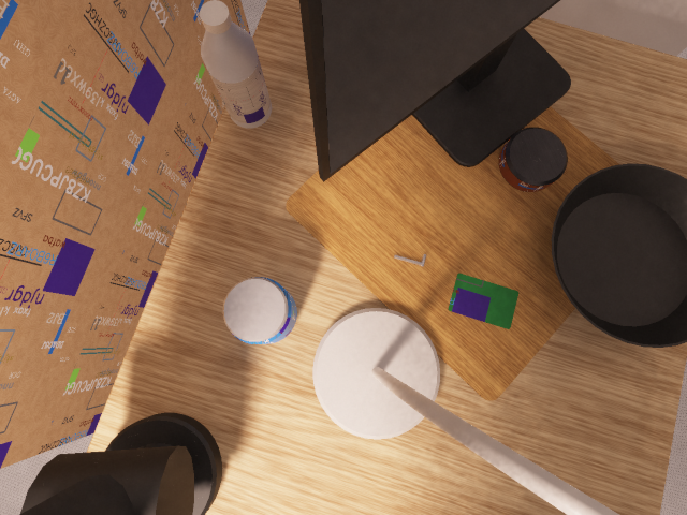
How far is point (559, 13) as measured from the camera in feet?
2.806

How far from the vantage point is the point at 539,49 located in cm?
65.9

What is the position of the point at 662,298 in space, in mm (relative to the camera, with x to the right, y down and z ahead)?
(430, 56, 600)

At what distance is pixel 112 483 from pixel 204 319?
23.3 centimetres

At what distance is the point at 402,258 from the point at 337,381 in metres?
0.183

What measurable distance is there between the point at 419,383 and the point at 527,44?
51.7 centimetres

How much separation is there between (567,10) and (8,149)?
93.2cm

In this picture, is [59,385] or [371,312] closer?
[371,312]

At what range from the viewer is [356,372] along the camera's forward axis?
0.563 metres

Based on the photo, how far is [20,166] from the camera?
48.4 cm

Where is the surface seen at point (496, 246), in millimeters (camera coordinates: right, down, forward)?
(211, -16, 614)

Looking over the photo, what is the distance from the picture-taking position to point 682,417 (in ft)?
4.642

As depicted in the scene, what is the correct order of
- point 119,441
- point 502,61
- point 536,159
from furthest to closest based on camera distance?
1. point 502,61
2. point 536,159
3. point 119,441

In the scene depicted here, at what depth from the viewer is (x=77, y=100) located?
53.5cm

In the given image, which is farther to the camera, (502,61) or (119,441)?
(502,61)

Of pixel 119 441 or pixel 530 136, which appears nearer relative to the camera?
pixel 119 441

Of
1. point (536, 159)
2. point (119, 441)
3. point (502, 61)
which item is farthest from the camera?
point (502, 61)

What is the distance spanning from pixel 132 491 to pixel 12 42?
0.437 meters

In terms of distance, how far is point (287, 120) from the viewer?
0.647 meters

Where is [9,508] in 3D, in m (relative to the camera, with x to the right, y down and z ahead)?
(-1.008, 0.756, 1.343)

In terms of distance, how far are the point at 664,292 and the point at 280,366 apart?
52.6cm

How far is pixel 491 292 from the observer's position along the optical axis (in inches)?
23.68

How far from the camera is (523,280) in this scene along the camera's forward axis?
0.606m
